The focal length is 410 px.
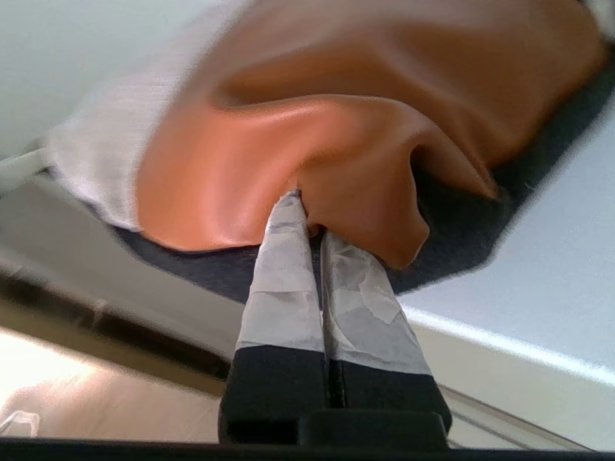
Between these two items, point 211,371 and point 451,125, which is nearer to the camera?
point 451,125

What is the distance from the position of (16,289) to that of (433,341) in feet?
2.305

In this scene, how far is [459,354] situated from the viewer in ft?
2.149

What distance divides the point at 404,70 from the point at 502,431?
0.569m

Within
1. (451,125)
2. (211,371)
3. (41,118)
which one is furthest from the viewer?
(211,371)

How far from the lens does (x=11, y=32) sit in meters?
0.469

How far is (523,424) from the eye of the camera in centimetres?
57.1

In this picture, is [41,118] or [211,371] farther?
[211,371]

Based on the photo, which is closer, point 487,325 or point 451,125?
point 451,125

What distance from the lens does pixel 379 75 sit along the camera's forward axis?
187mm

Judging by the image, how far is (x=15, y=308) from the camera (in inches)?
25.58

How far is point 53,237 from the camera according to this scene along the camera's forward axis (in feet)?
1.832

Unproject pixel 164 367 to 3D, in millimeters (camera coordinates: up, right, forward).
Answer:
(-304, -316, 888)

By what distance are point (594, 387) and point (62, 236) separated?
0.739 meters

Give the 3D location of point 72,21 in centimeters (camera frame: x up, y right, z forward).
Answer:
(26.9, -30.2, 50.5)

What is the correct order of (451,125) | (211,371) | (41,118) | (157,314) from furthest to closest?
(211,371) → (157,314) → (41,118) → (451,125)

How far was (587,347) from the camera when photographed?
22.29 inches

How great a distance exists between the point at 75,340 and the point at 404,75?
77.6cm

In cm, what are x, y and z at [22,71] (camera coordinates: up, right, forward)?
(19.8, -35.4, 48.3)

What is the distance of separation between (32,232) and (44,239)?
0.058ft

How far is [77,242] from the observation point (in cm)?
58.5

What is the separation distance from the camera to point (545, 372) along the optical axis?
0.582 metres

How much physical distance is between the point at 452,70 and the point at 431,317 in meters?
0.570
